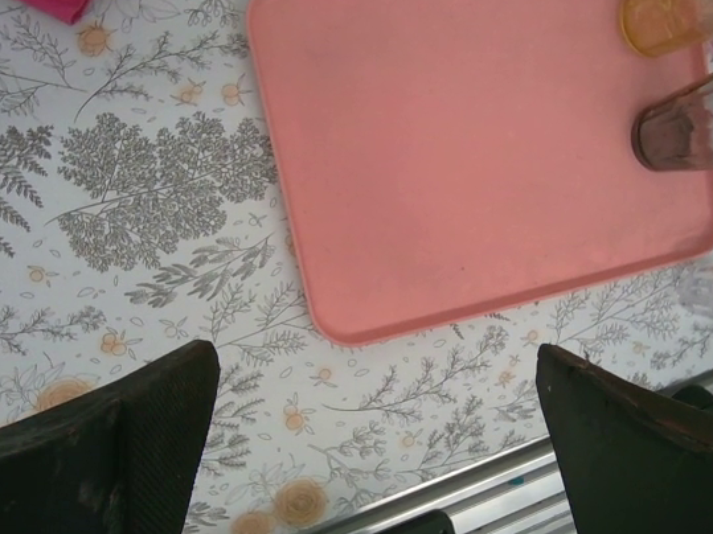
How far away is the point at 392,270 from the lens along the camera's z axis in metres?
0.400

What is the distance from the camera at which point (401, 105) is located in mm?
397

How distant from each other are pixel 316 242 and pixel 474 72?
0.183 m

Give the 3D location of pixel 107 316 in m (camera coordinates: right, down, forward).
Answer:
(-0.173, 0.035, 0.363)

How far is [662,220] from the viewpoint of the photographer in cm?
44.9

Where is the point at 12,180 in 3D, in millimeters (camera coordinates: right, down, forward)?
(-227, -57, 348)

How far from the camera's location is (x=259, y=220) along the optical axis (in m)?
0.382

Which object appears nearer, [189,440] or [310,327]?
[189,440]

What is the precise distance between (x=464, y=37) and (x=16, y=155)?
0.331 m

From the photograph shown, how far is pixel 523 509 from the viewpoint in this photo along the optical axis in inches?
17.18

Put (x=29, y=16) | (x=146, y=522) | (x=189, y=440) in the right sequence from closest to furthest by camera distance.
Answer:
1. (x=146, y=522)
2. (x=189, y=440)
3. (x=29, y=16)

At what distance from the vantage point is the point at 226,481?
384 millimetres

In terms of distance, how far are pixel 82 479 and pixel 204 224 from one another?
30.7 cm

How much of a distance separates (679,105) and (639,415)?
0.393 m

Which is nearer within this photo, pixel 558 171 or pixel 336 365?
pixel 336 365

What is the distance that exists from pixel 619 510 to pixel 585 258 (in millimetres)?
374

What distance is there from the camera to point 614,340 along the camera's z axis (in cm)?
44.8

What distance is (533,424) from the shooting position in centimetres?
43.4

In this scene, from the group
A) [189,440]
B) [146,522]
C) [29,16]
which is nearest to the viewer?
[146,522]

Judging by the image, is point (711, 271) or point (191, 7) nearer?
point (191, 7)

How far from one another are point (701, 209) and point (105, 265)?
19.58 inches

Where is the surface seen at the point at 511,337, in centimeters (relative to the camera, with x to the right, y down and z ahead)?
(12.9, 5.9, 42.7)

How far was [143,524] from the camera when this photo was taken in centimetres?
10.2
